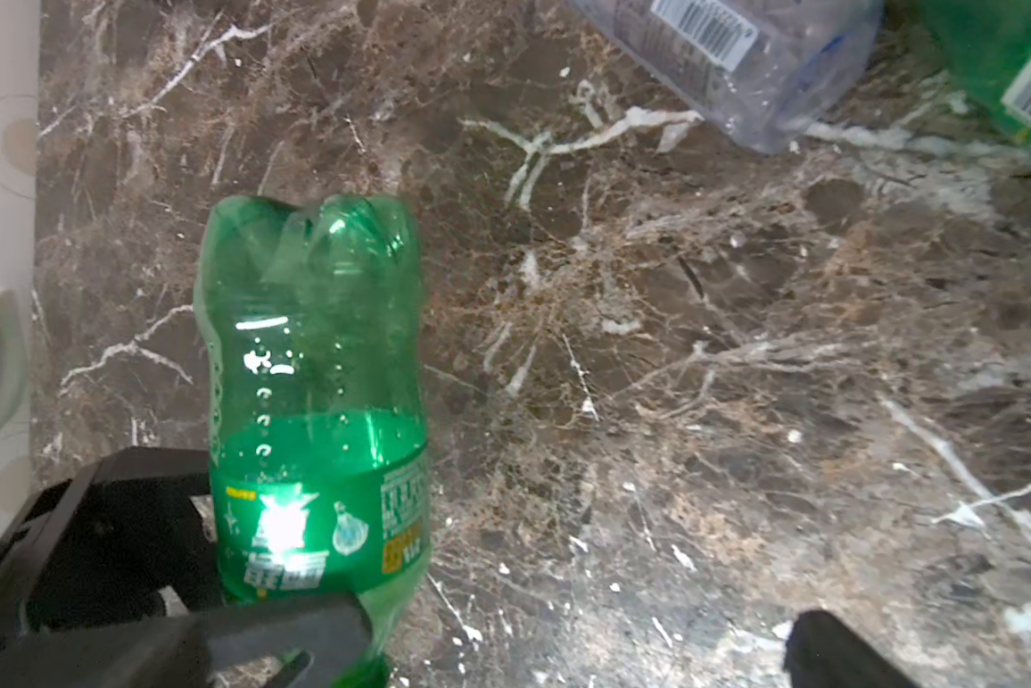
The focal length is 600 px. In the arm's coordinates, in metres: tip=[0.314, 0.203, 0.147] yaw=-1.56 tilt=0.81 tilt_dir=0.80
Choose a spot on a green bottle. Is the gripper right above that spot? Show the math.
Green bottle: at (316, 368)
Spot straight below the gripper: (731, 487)
Offset right in the picture ≈ -0.070 m
Offset up in the picture ≈ 0.040 m
Picture right, in the arm's axes = (cos(yaw), sin(yaw)) = (cos(-1.56), sin(-1.56)) = (0.011, -1.000)
Picture up, in the arm's axes = (-sin(yaw), cos(yaw)) = (1.000, 0.011)
Move = offset right × picture right + offset up × picture up = -0.070 × (0.011, -1.000) + 0.040 × (1.000, 0.011) = (0.039, 0.070) m
Goal = tip + move = (0.314, 0.203) + (0.039, 0.070) = (0.353, 0.273) m
Length of the move = √(0.039² + 0.070²) = 0.080 m
Lined up (within 0.02 m)? 0.080 ≥ 0.02, so no
